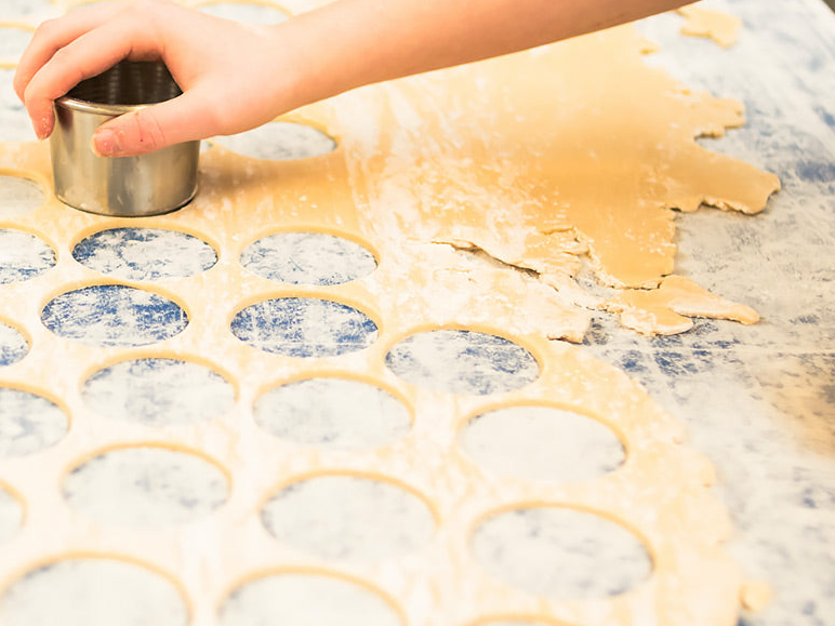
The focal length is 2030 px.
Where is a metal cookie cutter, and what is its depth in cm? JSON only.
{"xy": [127, 170], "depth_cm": 95.1}
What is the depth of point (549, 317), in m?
0.92
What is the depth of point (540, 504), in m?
0.81
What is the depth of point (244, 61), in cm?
93.4
